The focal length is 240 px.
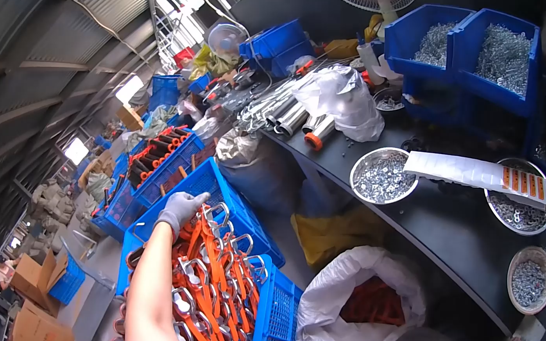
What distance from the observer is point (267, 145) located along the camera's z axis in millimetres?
1240

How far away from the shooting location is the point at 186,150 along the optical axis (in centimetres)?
190.1

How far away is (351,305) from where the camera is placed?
72.5 cm

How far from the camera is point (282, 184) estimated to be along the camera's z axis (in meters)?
1.329

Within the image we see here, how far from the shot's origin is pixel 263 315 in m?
0.535

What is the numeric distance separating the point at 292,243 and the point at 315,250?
27.0cm

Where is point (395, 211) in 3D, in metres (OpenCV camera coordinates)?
(0.280, 0.086, 0.489)

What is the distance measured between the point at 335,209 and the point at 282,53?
0.950 metres

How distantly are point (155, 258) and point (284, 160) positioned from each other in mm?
1039

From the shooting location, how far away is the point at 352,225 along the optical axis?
1.014 m

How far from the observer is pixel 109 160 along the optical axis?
123.54 inches

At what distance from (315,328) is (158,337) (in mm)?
562

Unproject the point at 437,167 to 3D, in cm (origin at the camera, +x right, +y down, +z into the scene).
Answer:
(35.3, -1.6, 42.4)

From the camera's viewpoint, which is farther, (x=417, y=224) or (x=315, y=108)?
(x=315, y=108)

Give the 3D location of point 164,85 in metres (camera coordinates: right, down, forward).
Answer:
(-1.839, -1.533, 3.709)

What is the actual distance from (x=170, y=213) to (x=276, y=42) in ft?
4.030

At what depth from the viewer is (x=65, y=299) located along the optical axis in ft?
6.334

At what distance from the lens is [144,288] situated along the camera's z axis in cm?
27.0

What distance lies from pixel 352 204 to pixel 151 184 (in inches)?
60.40
